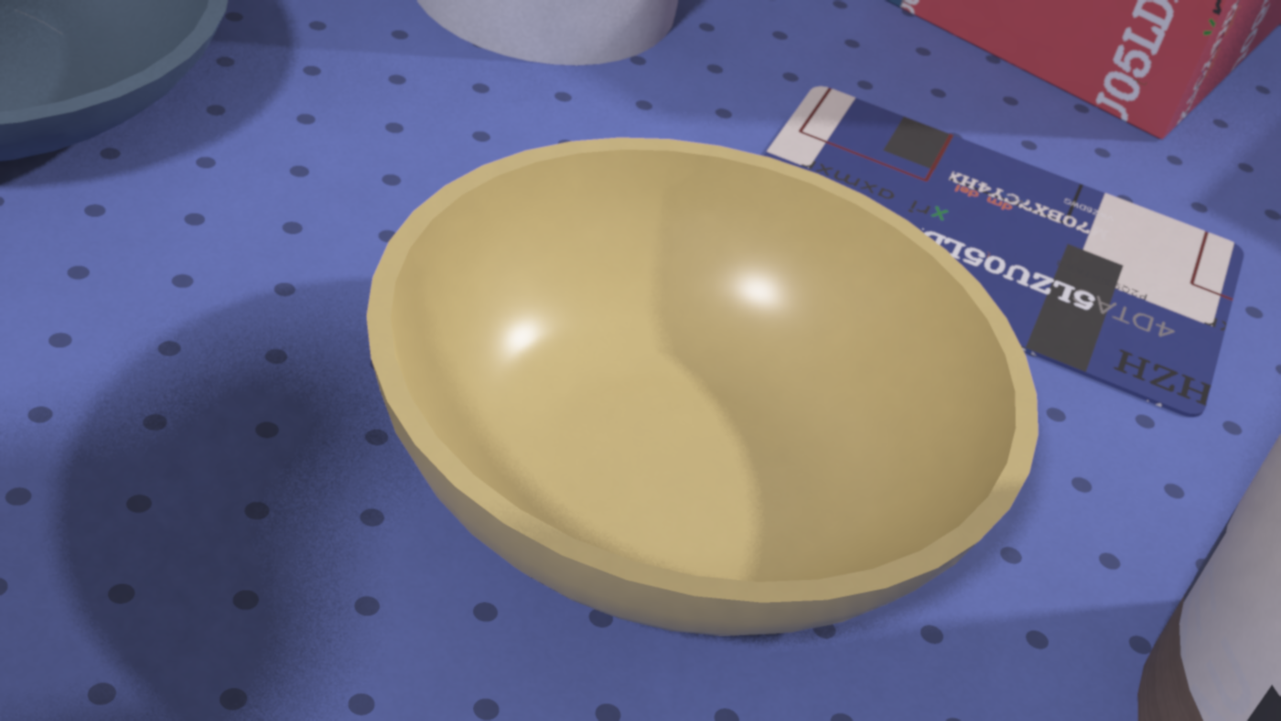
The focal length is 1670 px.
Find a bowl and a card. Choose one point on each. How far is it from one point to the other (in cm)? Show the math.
Bowl: pixel (698, 383), depth: about 25.0 cm
Card: pixel (1040, 248), depth: about 29.7 cm
Difference across the image: about 6.7 cm
Depth difference = 29.7 - 25.0 = 4.7 cm
Total distance = sqrt(difference across the image^2 + depth difference^2) = sqrt(6.7^2 + 4.7^2) = 8.2 cm
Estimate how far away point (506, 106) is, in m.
0.302
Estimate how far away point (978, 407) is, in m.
0.231
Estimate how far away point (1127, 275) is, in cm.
29.5
